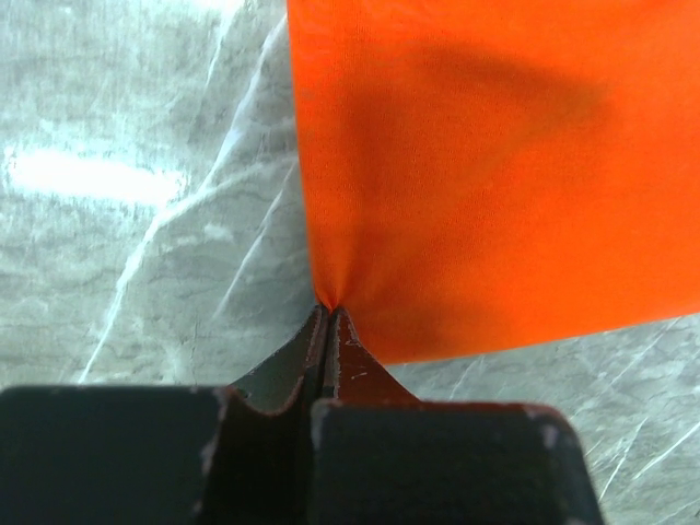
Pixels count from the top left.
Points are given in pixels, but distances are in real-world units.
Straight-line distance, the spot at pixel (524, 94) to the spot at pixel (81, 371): 168 millimetres.
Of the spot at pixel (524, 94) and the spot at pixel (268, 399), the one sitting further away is the spot at pixel (524, 94).
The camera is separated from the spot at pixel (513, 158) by 137 millimetres.
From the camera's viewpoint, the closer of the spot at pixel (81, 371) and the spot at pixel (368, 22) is the spot at pixel (368, 22).
